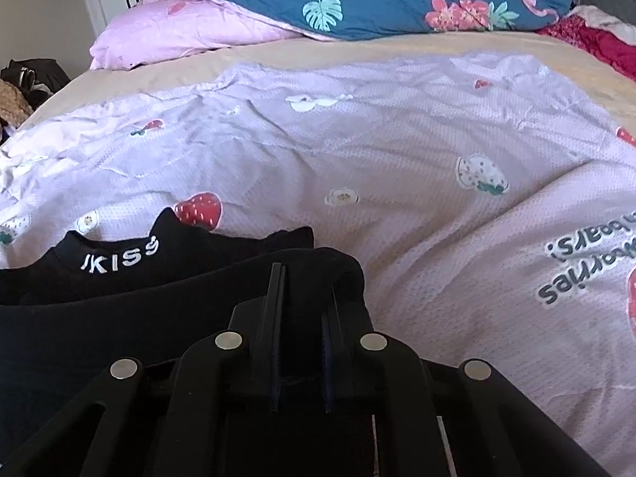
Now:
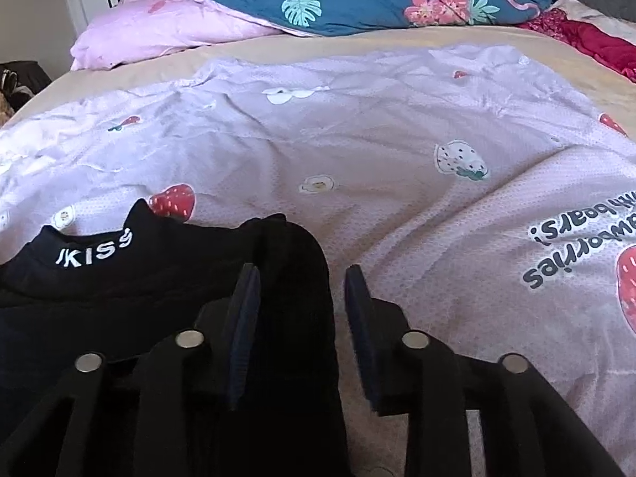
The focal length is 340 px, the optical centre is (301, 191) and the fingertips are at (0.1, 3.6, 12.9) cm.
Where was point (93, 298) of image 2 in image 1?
[120, 302]
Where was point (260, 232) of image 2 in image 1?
[288, 244]
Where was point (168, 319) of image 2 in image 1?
[198, 329]
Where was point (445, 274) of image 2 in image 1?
[464, 289]
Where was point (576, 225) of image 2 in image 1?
[591, 242]
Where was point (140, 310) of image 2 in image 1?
[170, 319]
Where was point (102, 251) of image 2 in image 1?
[128, 258]
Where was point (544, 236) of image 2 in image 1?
[560, 252]
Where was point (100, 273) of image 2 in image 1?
[127, 279]
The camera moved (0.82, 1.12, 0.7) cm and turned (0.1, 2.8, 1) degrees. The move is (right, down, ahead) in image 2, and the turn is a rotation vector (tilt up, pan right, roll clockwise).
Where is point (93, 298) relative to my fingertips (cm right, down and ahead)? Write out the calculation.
Match in image 1: (120, 302)
Lens distortion: too large to triangulate
Depth ≈ 23.1 cm
Right of the camera ≈ -17.2 cm
Down from the camera ≈ 8.8 cm
Offset = (right, down, depth) − fingertips = (-17.2, 8.8, 23.1) − (0.1, 3.6, 12.9) = (-17.3, 5.2, 10.2) cm
Between the fingers? no
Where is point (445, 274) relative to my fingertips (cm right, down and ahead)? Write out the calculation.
Match in image 1: (464, 289)
Lens distortion: too large to triangulate
Depth ≈ 22.2 cm
Right of the camera ≈ 10.3 cm
Down from the camera ≈ 6.0 cm
Offset = (right, down, depth) − fingertips = (10.3, 6.0, 22.2) − (0.1, 3.6, 12.9) = (10.2, 2.4, 9.3) cm
Between the fingers? no
